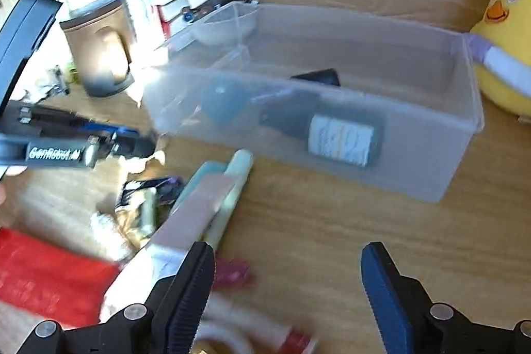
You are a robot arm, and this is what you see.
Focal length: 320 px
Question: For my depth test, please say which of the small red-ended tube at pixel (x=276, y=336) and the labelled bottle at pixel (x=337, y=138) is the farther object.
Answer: The farther one is the labelled bottle.

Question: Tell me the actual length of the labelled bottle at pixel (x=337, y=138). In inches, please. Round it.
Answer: I'd guess 3in.

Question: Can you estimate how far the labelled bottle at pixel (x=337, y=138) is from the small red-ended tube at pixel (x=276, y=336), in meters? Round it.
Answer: They're about 0.13m apart.

